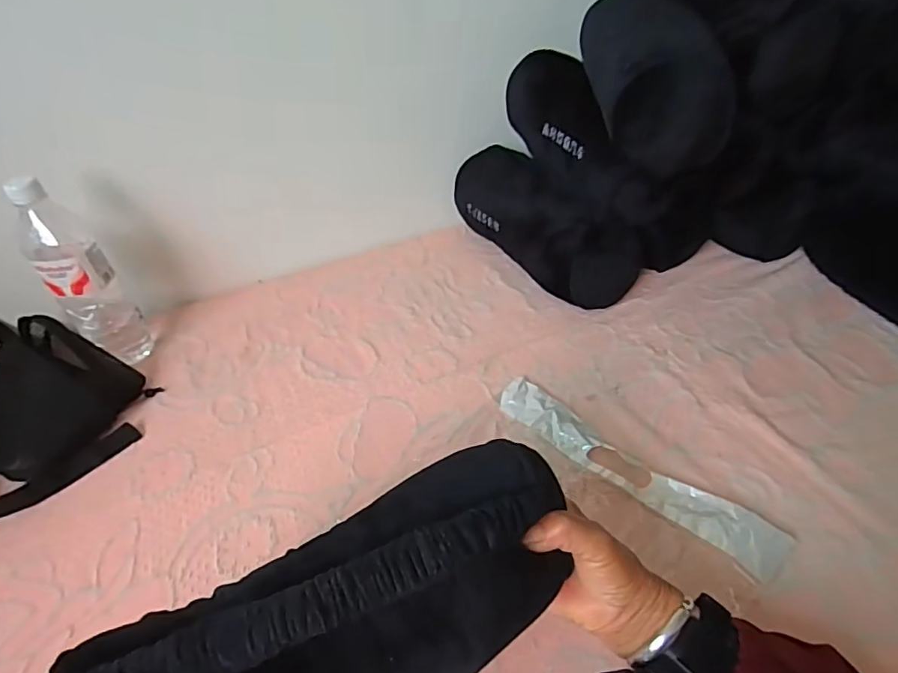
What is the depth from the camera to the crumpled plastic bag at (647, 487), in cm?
51.8
